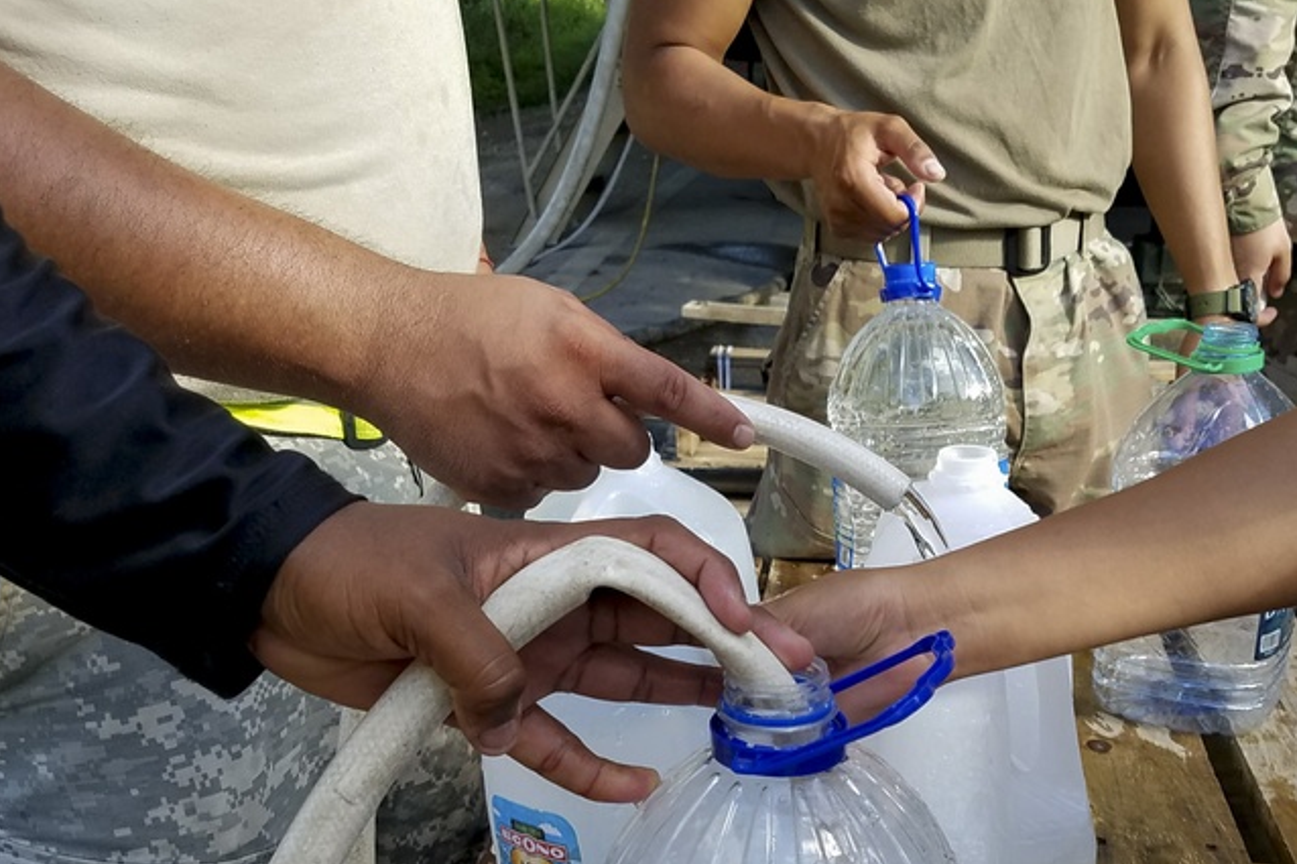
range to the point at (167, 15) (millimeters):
1018
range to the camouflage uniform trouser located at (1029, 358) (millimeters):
1611
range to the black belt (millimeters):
1591
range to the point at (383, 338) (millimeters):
968
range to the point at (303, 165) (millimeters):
1095
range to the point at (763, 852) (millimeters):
822
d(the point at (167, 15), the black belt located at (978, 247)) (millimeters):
757
